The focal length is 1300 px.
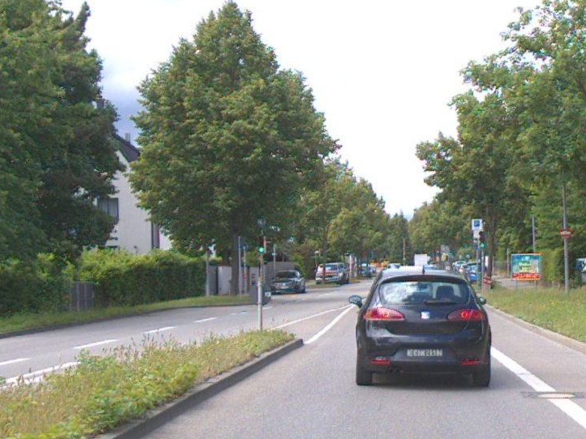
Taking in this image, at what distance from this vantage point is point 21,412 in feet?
30.7

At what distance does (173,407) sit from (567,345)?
13.7 meters

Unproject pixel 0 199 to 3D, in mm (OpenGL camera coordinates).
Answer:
(-7984, 510, -36744)

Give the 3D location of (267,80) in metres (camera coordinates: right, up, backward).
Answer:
(-1.14, 6.08, -60.43)

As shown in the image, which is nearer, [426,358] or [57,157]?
[426,358]

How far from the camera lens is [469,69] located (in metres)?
45.1

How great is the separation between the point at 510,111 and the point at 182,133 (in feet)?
65.1

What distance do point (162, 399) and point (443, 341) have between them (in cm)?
430

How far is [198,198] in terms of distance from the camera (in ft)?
196

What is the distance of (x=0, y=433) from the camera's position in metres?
9.19

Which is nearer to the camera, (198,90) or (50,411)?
(50,411)

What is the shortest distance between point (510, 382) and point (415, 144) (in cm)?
5811

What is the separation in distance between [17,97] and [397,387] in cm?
2583

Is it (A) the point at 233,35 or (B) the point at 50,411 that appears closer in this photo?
(B) the point at 50,411

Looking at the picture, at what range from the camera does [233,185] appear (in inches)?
2278

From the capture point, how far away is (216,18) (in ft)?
201

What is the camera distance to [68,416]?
34.7 feet

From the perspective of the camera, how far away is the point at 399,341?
15.4 metres

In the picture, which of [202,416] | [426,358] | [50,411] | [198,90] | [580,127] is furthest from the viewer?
[198,90]

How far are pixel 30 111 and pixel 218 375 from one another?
25.9 m

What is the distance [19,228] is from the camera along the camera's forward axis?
41221mm

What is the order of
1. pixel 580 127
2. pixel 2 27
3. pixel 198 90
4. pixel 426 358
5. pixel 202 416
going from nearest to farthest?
pixel 202 416 < pixel 426 358 < pixel 2 27 < pixel 580 127 < pixel 198 90

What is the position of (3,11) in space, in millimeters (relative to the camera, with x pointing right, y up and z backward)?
(-8793, 6070, -41177)
